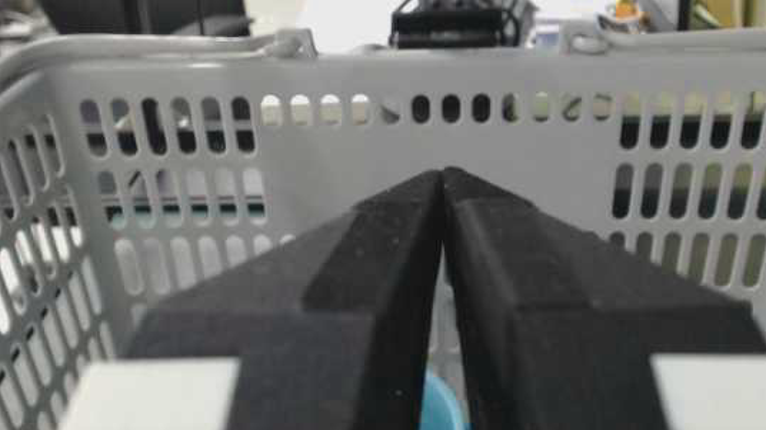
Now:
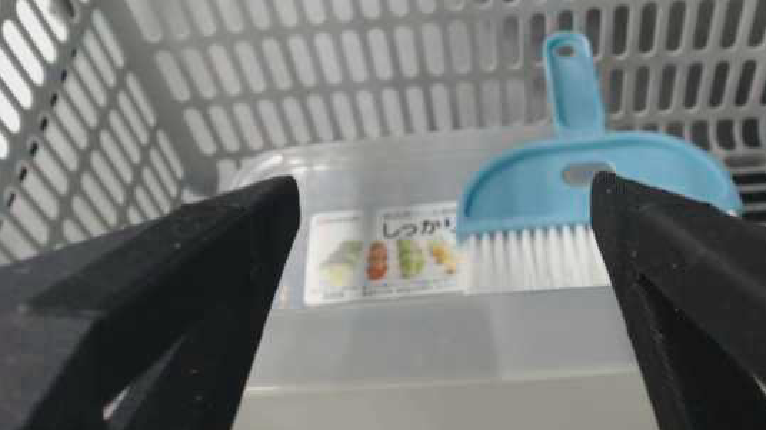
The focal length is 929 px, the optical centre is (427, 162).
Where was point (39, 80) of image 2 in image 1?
[19, 311]
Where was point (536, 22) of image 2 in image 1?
hidden
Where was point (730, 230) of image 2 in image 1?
on the gripper
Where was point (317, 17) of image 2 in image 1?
hidden
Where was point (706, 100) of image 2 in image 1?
hidden
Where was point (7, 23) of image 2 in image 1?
[3, 251]
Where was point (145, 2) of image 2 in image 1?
[132, 254]
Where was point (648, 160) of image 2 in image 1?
out of view
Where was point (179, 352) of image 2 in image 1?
on the gripper
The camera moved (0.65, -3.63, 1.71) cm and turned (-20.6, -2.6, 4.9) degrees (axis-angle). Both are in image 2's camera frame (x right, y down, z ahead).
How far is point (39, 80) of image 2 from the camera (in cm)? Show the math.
Match in image 1: (19, 311)
Lens distortion: small
Corrected for the turn = (19, 311) rotated by (20.6, 2.6, -4.9) degrees = (68, 6)
Shift in y = 6 − 80 = -74 px
Pixels from centre = 6 − 162 = -156 px
Depth = (focal length × move down − pixels from centre × move ahead) / shift = (929 × (-3.63) − (-156) × 1.71) / (-74) = (-3372.27 − (-266.76)) / (-74) = -3105.51 / (-74) = 42.0 cm
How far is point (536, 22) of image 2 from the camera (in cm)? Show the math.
Match in image 1: hidden, so can't triangulate
Depth by eye ≈ 51.3 cm
